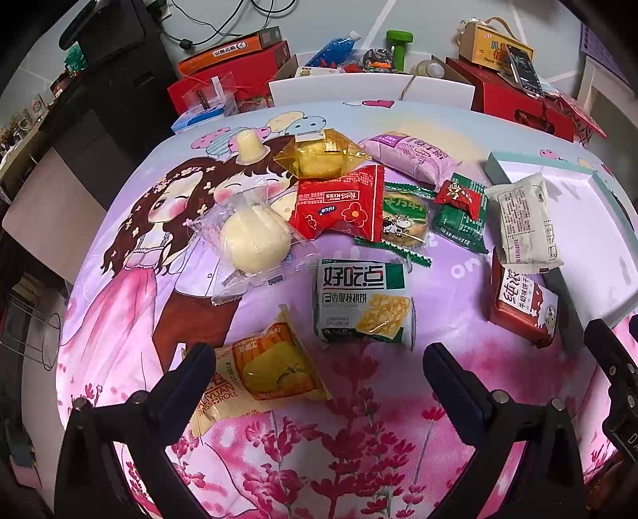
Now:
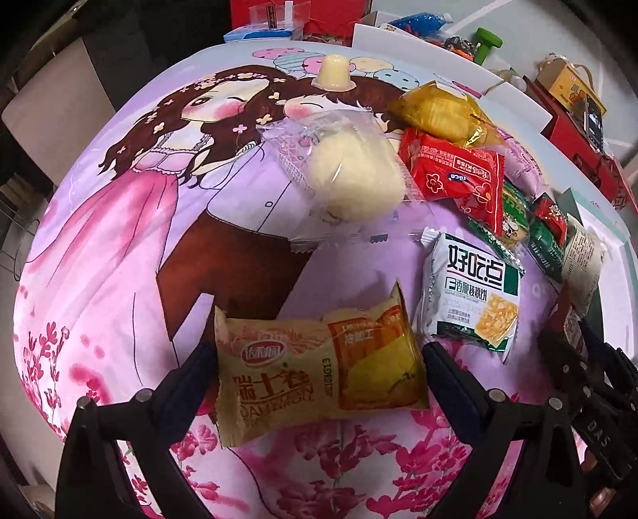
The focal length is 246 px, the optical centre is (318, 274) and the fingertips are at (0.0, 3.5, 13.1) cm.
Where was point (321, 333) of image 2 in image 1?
[227, 349]
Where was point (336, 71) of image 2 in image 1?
[248, 147]
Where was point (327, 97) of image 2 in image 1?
[244, 173]
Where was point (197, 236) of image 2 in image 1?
[172, 308]
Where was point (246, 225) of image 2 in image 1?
[198, 293]
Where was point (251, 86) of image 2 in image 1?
[191, 182]
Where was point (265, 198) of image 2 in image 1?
[207, 272]
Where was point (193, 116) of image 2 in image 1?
[155, 219]
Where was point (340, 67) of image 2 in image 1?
[250, 142]
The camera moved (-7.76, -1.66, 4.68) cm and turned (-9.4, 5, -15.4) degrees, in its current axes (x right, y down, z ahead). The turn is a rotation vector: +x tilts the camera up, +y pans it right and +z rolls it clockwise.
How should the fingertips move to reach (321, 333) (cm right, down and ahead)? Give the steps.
In image 1: (227, 349)
Lens distortion: too large to triangulate
Depth by eye: about 9.2 cm
Right of the camera = (x - centre x) * depth / focal length = (321 - 318) * 9.2 / 246 = 0.1 cm
Down from the camera = (y - centre y) * depth / focal length = (333 - 274) * 9.2 / 246 = 2.2 cm
From the fingertips = (right, down, depth) - fingertips = (0.1, 2.2, 9.2) - (0.0, 3.5, 13.1) = (0.1, -1.3, -3.9) cm
Would the fingertips close on that exact spot? no
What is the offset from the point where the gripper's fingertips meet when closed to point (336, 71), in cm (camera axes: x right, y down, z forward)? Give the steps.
In image 1: (248, 147)
Lens distortion: too large to triangulate
Depth by eye: about 18.6 cm
Right of the camera: about 1.9 cm
Down from the camera: about -20.7 cm
From the fingertips = (right, down, depth) - fingertips = (1.9, -20.7, 18.6) - (0.0, 3.5, 13.1) = (1.9, -24.2, 5.5) cm
Would the fingertips close on that exact spot? no
